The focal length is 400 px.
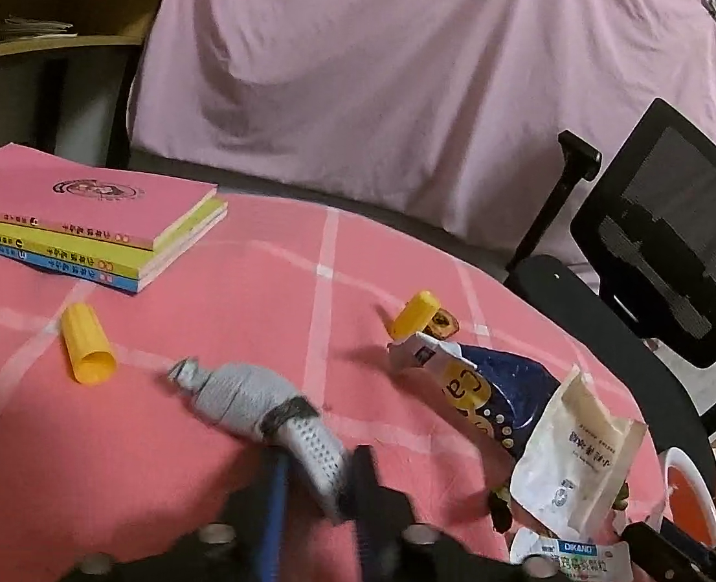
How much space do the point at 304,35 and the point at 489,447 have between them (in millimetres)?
923

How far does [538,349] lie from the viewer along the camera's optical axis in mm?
263

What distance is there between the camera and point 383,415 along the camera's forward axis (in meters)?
0.16

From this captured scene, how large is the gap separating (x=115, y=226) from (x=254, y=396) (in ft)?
0.38

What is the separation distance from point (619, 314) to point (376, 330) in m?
0.85

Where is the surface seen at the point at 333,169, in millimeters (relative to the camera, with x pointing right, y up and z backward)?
(-55, 305, -960)

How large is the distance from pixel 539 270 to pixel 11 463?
1.972 ft

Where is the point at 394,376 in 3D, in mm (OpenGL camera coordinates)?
(17, -39, -180)

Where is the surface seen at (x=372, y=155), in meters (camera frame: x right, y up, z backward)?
(0.041, 0.333, -0.934)

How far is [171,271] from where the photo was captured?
0.572 feet

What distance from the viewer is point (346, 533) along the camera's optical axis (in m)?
0.11

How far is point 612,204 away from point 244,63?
86.2 cm

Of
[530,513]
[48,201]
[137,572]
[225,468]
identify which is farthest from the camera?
[48,201]

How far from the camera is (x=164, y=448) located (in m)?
0.10

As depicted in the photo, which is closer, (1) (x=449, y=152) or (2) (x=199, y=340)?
(2) (x=199, y=340)

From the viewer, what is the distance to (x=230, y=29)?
2.454 feet

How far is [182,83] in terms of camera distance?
2.613ft

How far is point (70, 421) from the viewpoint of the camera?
0.09 metres

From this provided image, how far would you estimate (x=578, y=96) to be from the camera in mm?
819

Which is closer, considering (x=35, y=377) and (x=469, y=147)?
(x=35, y=377)

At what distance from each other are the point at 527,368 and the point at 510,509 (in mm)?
66

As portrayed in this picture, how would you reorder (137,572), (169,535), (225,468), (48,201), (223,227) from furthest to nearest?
(223,227), (48,201), (225,468), (169,535), (137,572)

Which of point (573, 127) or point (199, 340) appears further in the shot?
point (573, 127)
